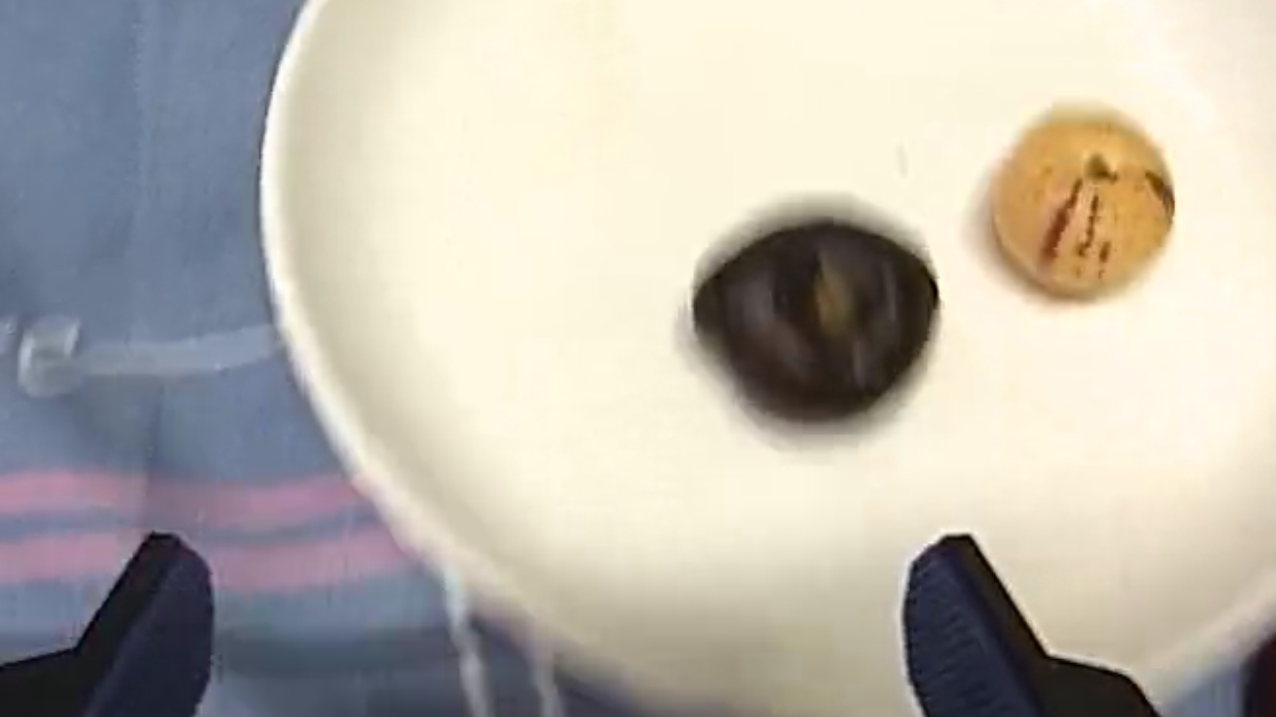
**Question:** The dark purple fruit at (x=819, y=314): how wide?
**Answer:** 1.7in

